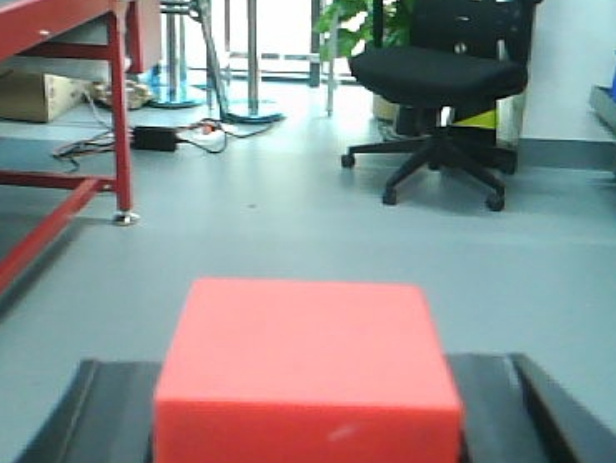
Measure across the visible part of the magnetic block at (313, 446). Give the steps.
Real span ≈ 3.1 cm
Edge pixels: (155, 446), (458, 446)
Span in the image = 458 - 155 = 303 px
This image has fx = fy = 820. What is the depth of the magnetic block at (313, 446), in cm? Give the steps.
Distance = focal length · real span / span in the image = 820 · 3.1 / 303 = 8.4 cm
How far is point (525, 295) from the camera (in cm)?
214.8
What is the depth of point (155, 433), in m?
0.09
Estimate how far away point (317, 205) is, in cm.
269.0
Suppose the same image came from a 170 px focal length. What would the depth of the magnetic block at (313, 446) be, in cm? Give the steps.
Distance = focal length · real span / span in the image = 170 · 3.1 / 303 = 1.7 cm
